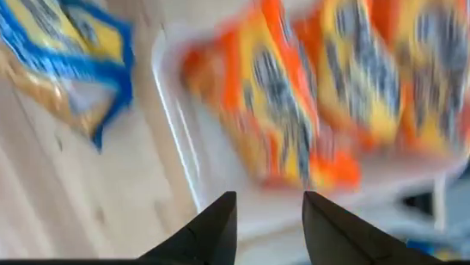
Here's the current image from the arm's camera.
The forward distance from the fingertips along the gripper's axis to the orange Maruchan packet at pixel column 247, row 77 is 73mm.
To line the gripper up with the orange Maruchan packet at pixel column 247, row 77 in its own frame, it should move 8mm to the left and 42mm up.
